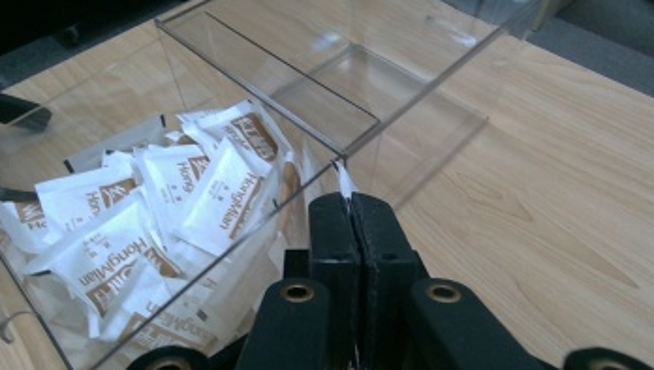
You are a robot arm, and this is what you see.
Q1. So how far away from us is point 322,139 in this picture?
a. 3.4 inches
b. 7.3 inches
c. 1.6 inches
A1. b.

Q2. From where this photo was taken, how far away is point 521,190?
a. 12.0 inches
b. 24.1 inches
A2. a.

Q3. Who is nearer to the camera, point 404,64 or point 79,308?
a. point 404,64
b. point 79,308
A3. b.

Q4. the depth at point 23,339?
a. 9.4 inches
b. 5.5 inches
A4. a.

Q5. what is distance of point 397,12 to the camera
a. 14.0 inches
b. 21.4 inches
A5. a.

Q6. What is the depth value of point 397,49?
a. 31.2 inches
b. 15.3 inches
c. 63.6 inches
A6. b.

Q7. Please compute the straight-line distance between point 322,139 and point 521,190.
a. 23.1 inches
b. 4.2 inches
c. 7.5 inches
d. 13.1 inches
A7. c.

